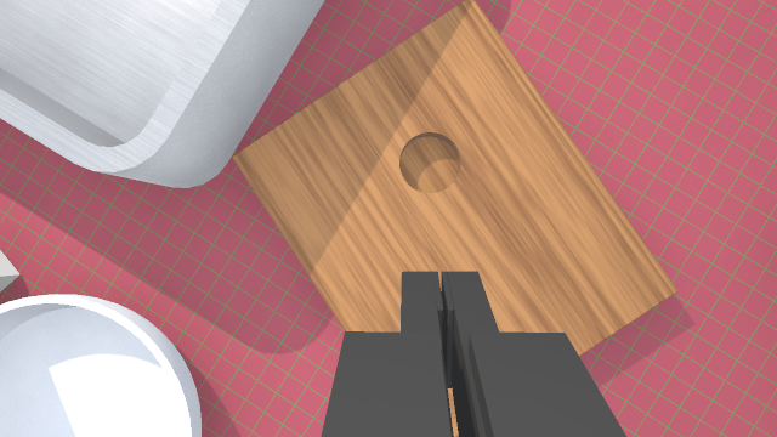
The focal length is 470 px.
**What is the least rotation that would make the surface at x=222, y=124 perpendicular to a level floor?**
0 degrees

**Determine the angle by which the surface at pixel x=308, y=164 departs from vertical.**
90 degrees

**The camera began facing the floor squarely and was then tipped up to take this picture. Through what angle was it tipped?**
3 degrees

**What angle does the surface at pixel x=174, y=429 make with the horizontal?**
0 degrees

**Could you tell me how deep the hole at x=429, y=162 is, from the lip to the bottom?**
0.8 cm

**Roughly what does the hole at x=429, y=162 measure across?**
2.5 cm

